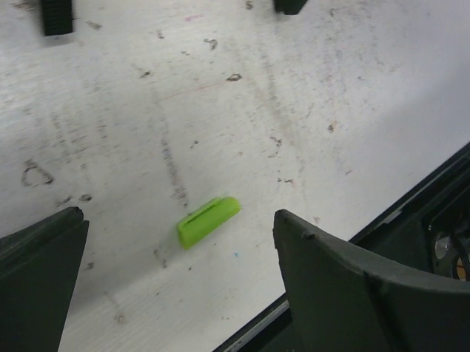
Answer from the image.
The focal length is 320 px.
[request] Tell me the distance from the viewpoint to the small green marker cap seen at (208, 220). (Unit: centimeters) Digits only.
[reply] 18.8
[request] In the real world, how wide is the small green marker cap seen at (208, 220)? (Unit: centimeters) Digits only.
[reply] 1.6
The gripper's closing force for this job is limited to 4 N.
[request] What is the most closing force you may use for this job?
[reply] You may use at most 4 N of closing force.
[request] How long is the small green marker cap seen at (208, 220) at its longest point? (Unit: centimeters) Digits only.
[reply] 4.3
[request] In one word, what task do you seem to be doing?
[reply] Grasping
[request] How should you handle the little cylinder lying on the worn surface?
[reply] Close your fingers gently around its sides so that it doesn't roll or slip away.
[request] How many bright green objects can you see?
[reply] Just one
